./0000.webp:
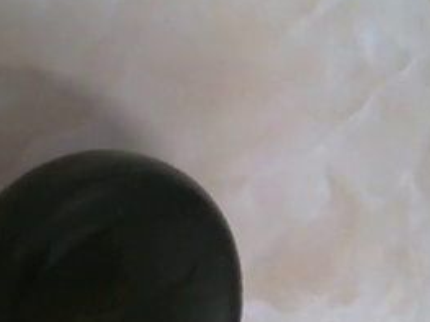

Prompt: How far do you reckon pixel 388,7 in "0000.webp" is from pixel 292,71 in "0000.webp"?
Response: distance from pixel 388,7 in "0000.webp" to pixel 292,71 in "0000.webp" is roughly 29 mm

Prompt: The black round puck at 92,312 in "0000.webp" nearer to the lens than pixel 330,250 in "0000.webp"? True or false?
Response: True.

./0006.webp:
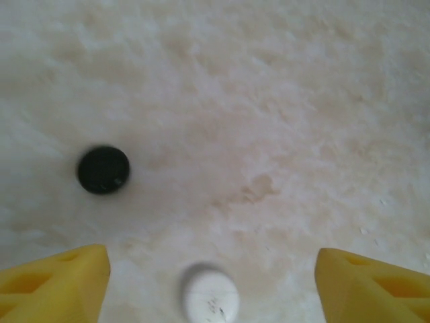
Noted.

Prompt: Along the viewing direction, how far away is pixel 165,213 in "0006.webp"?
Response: The camera sees pixel 165,213 in "0006.webp" at a depth of 262 mm.

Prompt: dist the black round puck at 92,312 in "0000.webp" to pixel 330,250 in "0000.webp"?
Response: The vector from the black round puck at 92,312 in "0000.webp" to pixel 330,250 in "0000.webp" has a length of 73 mm.

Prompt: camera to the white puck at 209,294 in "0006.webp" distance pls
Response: The white puck at 209,294 in "0006.webp" is at a depth of 241 mm.

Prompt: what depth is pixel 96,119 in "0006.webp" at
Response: Pixel 96,119 in "0006.webp" sits 286 mm from the camera.

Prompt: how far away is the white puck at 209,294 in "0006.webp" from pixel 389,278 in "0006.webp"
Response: The 3D distance between pixel 389,278 in "0006.webp" and the white puck at 209,294 in "0006.webp" comes to 199 mm.

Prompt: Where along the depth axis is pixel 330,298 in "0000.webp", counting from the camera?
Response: The distance from the camera to pixel 330,298 in "0000.webp" comes out to 145 mm.

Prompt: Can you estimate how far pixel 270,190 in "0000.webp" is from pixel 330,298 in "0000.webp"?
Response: Measured point to point, pixel 330,298 in "0000.webp" and pixel 270,190 in "0000.webp" are 31 mm apart.

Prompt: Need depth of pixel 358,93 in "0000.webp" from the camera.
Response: The camera sees pixel 358,93 in "0000.webp" at a depth of 143 mm.

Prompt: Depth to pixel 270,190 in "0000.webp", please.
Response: The camera sees pixel 270,190 in "0000.webp" at a depth of 131 mm.

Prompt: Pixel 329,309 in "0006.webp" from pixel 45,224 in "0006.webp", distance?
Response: Pixel 329,309 in "0006.webp" and pixel 45,224 in "0006.webp" are 242 mm apart.

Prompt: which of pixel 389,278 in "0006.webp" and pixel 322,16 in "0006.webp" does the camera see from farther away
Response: Comparing how far pixel 389,278 in "0006.webp" and pixel 322,16 in "0006.webp" are from the camera, the farther is pixel 322,16 in "0006.webp".

